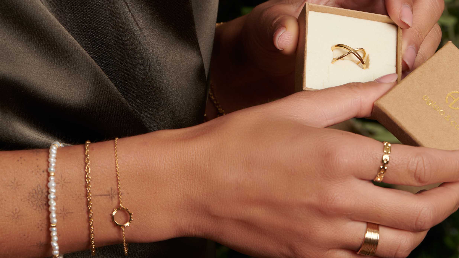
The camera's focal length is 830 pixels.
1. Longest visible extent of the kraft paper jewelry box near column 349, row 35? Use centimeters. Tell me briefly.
4.8 centimeters or so.
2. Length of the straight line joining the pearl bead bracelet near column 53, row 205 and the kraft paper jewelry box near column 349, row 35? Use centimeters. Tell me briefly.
Looks like 15.6 centimeters.
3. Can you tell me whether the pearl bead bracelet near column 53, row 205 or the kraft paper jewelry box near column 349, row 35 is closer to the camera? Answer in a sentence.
It looks like the pearl bead bracelet is nearer.
